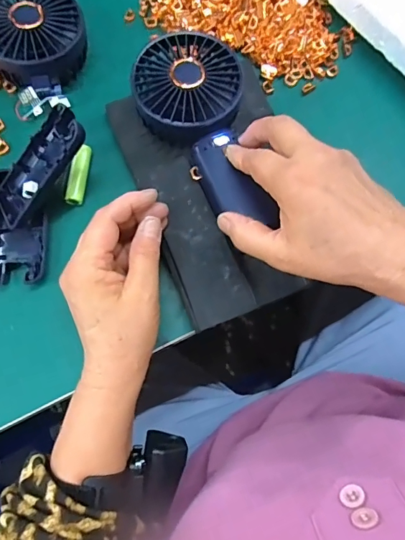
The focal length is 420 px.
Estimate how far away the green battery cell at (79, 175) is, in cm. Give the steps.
Edges: (84, 144), (72, 205)
Actual span: about 5.2 cm
Span in pixels = sqrt((84 - 72)^2 + (205 - 144)^2) = 62 px
Depth = focal length * actual span / span in pixels = 420 * 5.2 / 62 = 35.2 cm
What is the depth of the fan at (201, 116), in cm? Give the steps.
Edges: (172, 33), (221, 214)
Actual span: about 14.8 cm
Span in pixels = sqrt((221 - 172)^2 + (214 - 33)^2) = 188 px
Depth = focal length * actual span / span in pixels = 420 * 14.8 / 188 = 33.1 cm
